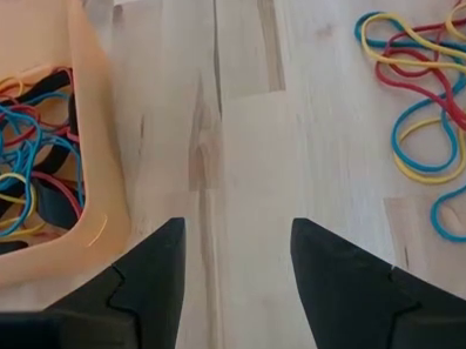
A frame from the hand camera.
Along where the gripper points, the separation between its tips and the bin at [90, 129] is 106 mm.
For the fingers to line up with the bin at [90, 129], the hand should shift 73 mm left.
